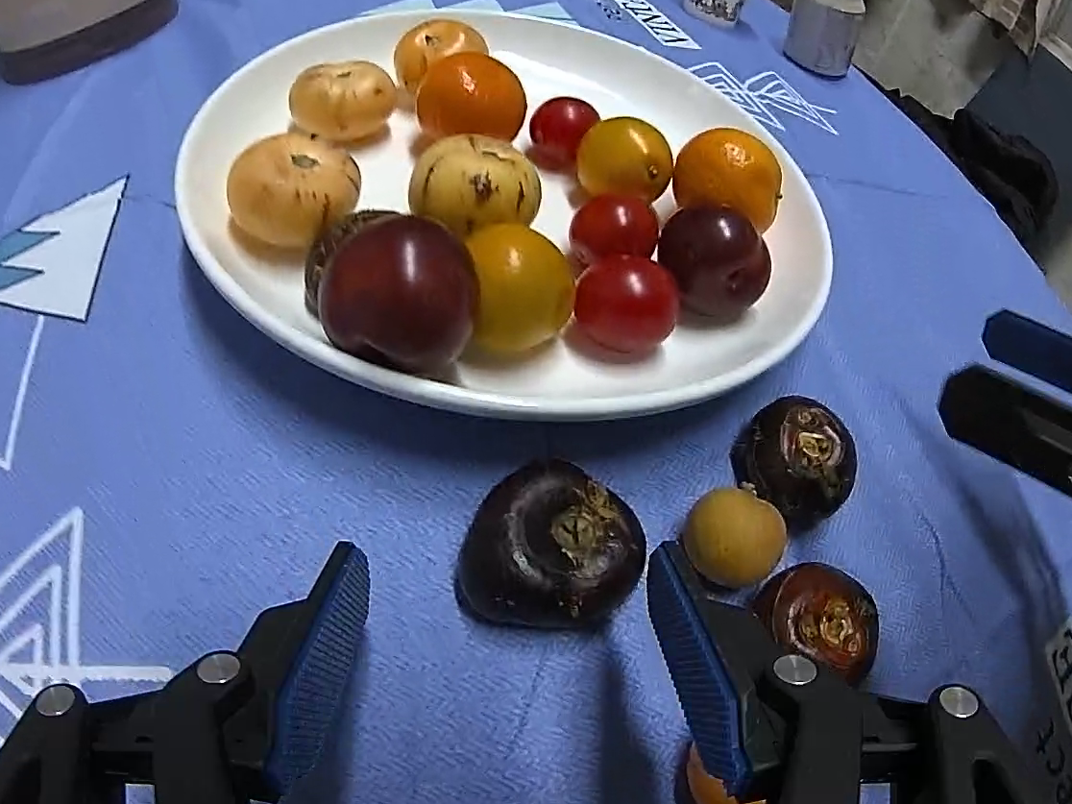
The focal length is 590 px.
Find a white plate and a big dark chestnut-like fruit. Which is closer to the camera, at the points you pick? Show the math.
White plate: at (557, 59), depth ≈ 28.1 cm
Big dark chestnut-like fruit: at (552, 553), depth ≈ 13.5 cm
Compare the depths: 13.5 < 28.1
Closer to the camera: big dark chestnut-like fruit
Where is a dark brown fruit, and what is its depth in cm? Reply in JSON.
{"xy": [819, 614], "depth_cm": 13.5}
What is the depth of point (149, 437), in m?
0.156
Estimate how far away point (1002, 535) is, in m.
0.180
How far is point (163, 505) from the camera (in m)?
0.146
